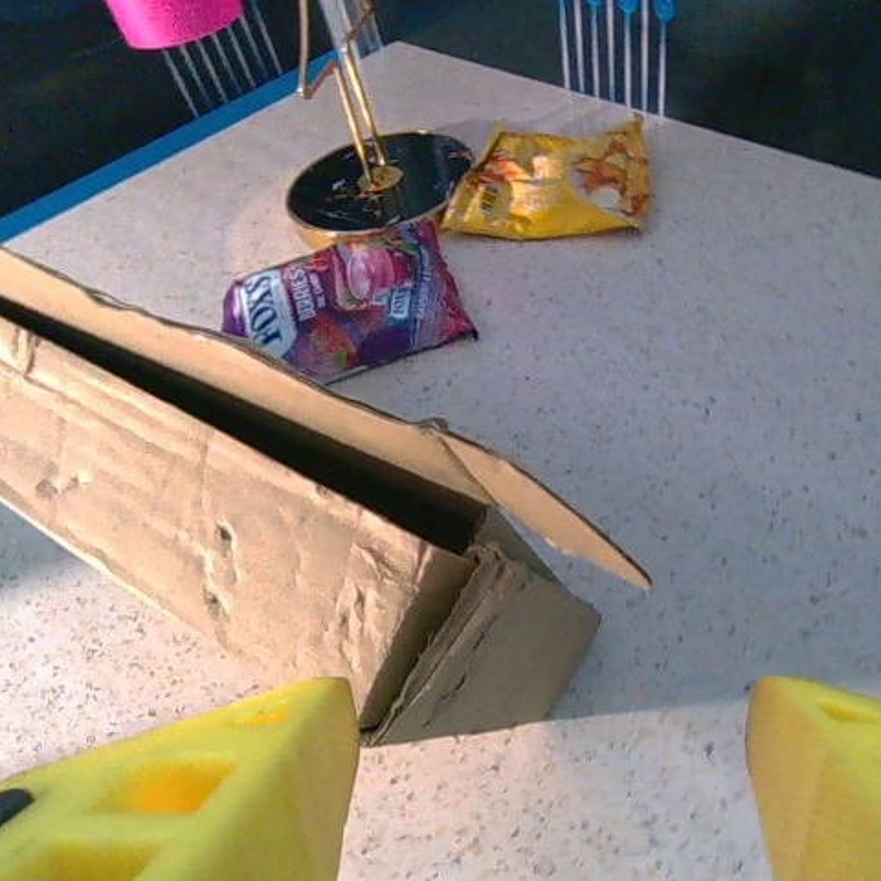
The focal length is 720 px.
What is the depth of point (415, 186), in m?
0.559
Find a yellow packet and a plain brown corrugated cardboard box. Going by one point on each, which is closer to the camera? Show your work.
Yellow packet: at (540, 184), depth ≈ 53.7 cm
Plain brown corrugated cardboard box: at (401, 558), depth ≈ 14.7 cm
Comparison: 14.7 < 53.7
Closer: plain brown corrugated cardboard box
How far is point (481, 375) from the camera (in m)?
0.444
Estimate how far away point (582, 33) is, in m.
0.627
